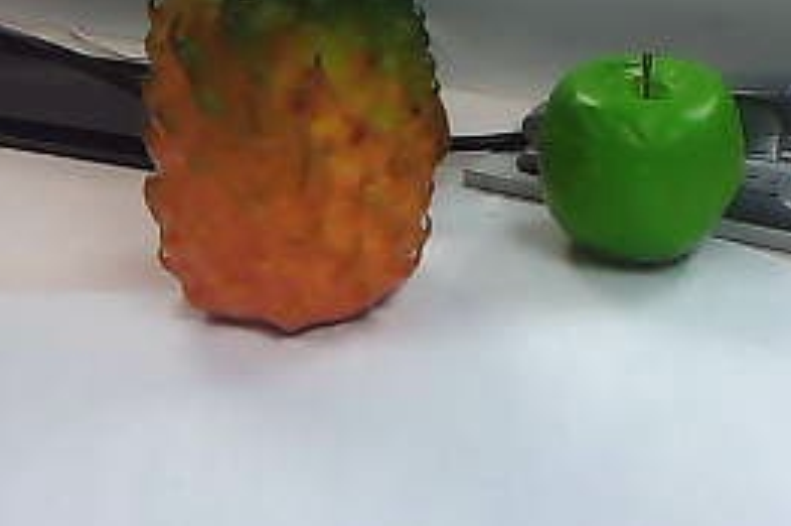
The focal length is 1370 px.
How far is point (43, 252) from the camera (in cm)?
50.4
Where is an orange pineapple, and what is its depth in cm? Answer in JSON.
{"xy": [297, 158], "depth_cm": 42.7}
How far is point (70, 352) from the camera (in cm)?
44.4
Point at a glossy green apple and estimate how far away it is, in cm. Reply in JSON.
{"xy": [638, 158], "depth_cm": 49.3}
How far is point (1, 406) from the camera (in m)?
0.41
